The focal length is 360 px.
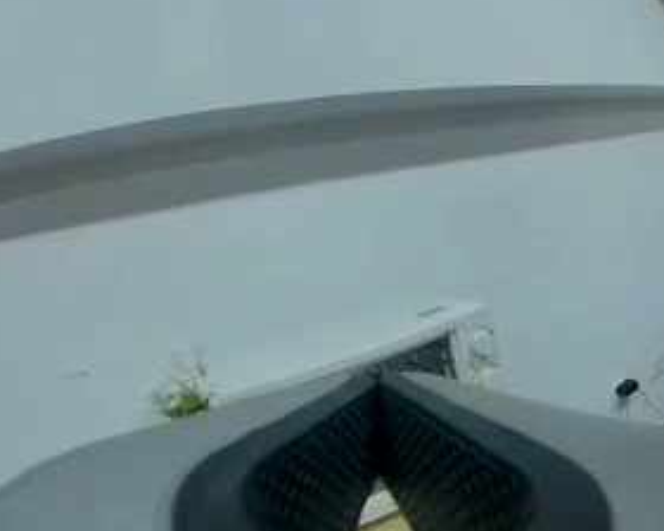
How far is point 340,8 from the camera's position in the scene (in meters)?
0.724

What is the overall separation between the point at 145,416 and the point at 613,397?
1.477 metres

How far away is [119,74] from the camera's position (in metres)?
0.641

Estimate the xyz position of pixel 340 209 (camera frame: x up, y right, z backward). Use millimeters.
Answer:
(139, 20, -891)

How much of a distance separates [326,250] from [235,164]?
1.002 ft

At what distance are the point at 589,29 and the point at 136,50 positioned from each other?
140.2cm

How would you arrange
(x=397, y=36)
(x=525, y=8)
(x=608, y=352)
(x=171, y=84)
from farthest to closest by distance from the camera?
1. (x=608, y=352)
2. (x=525, y=8)
3. (x=397, y=36)
4. (x=171, y=84)

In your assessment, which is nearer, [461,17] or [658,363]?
[461,17]

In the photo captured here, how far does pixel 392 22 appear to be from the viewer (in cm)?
74.9

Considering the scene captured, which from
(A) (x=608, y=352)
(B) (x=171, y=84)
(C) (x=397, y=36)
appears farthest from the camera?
(A) (x=608, y=352)

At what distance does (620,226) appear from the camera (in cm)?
107.8

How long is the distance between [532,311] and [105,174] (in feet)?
4.033

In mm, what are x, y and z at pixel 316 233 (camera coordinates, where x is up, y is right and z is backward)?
(78, -39, -880)

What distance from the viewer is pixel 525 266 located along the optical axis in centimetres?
99.3

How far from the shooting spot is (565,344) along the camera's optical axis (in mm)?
1023

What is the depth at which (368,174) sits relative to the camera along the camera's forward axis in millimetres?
903

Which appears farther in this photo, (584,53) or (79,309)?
(584,53)

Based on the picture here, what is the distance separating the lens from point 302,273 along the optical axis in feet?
2.868

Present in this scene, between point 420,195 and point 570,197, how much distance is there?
568 mm

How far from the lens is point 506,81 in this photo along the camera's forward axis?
2.664 ft

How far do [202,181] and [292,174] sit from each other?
220 millimetres

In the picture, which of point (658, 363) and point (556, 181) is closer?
point (556, 181)

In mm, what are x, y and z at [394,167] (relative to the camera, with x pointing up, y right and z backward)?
(262, 167, -917)
